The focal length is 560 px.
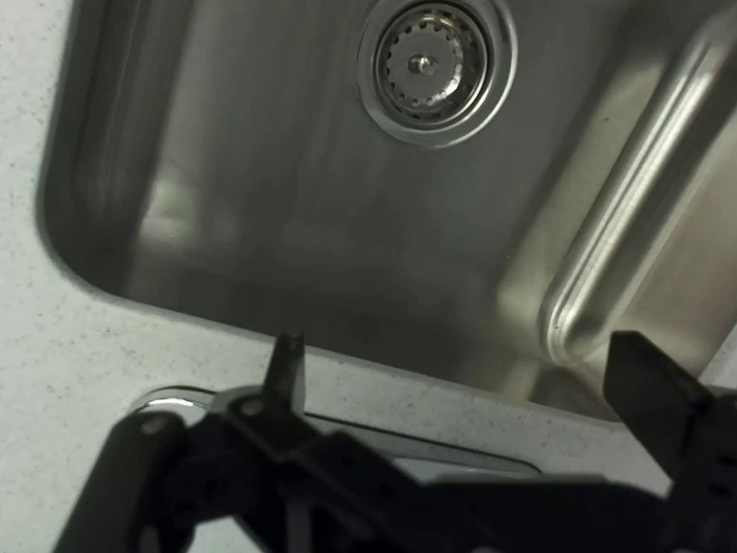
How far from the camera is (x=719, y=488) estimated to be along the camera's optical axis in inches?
3.44

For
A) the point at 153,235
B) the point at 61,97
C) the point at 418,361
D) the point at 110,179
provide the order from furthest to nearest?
the point at 153,235 → the point at 110,179 → the point at 418,361 → the point at 61,97

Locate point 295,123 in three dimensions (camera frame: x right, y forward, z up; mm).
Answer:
(-52, 397, 109)

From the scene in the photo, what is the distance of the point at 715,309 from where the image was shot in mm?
369

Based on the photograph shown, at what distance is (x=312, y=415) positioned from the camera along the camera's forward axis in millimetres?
301

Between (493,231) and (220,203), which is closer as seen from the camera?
(220,203)

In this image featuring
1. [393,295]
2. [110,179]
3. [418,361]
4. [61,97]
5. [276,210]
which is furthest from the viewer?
[393,295]

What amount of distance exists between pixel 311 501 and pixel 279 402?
0.030 meters

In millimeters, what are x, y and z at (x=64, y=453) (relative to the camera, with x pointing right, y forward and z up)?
(-159, 288, -93)

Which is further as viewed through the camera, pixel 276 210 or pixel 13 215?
pixel 276 210

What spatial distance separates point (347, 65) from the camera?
15.41 inches

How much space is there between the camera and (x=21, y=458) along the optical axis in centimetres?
28.5

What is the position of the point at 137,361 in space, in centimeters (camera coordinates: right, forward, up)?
(-11.5, 27.5, -4.2)

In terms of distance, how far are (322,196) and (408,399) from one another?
0.178 meters

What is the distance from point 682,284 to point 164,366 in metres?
0.347

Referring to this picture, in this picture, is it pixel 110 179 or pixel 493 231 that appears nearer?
pixel 110 179

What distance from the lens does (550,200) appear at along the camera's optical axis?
1.475 feet

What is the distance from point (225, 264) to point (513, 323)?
0.768ft

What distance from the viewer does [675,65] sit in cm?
40.8

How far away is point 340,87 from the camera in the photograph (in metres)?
0.395

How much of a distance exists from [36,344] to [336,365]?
14.6 cm

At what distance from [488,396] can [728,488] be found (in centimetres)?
23.3

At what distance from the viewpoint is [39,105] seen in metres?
0.224
